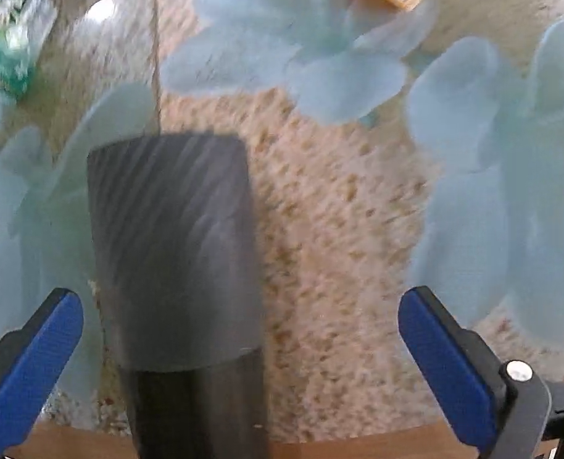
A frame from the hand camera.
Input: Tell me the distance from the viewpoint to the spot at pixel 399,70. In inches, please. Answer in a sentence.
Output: The spot at pixel 399,70 appears at a camera distance of 9.0 in.
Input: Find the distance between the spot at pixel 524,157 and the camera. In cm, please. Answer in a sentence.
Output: The spot at pixel 524,157 is at a depth of 21.4 cm.
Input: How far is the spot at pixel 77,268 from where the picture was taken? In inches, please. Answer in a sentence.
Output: The spot at pixel 77,268 has a depth from the camera of 9.8 in.
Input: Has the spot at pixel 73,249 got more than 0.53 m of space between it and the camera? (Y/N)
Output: N
